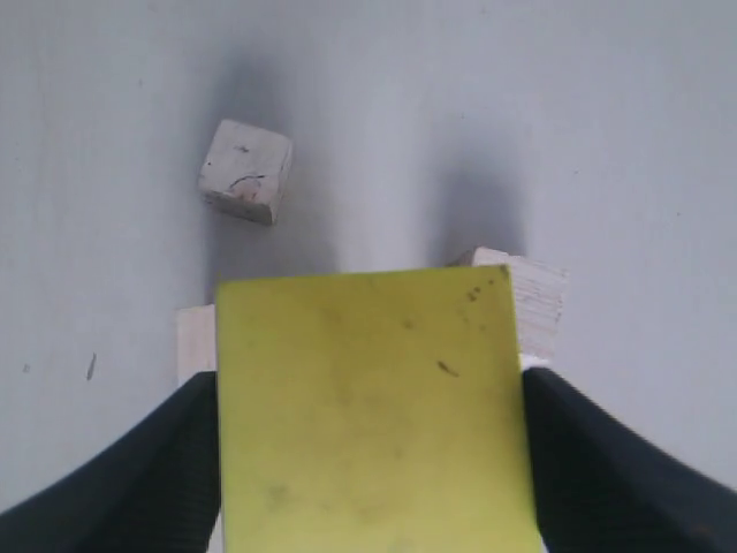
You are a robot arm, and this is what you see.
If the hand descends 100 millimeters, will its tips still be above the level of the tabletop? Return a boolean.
true
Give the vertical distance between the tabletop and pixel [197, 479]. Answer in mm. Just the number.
218
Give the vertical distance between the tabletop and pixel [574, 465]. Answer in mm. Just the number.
235
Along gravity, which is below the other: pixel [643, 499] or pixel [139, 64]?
pixel [139, 64]
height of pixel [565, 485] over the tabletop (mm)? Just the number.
232
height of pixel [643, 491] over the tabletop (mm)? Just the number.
252
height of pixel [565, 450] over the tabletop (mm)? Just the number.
232
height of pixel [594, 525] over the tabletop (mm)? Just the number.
240
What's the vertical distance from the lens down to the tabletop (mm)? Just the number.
323
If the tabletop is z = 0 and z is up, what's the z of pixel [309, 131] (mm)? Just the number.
0
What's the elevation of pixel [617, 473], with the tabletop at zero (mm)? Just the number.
248
